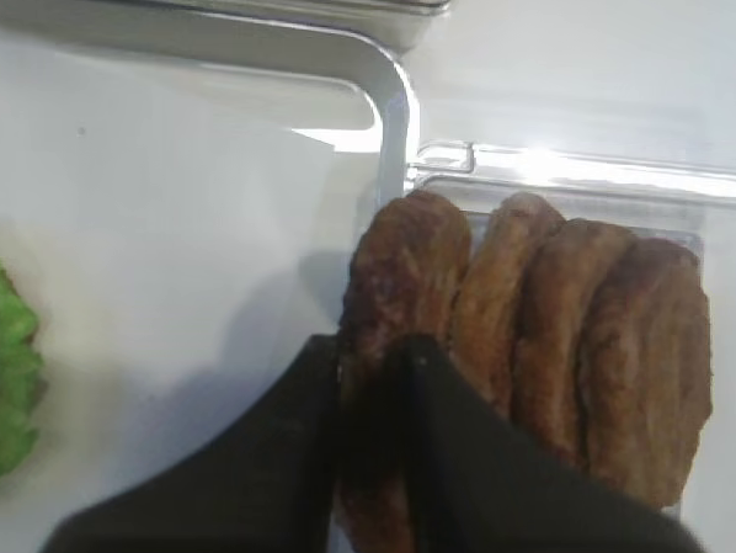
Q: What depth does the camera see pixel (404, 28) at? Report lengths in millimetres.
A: Roughly 208mm from the viewpoint.
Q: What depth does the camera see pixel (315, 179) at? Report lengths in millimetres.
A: Roughly 233mm from the viewpoint.
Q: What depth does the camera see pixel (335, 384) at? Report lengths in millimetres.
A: Roughly 104mm from the viewpoint.
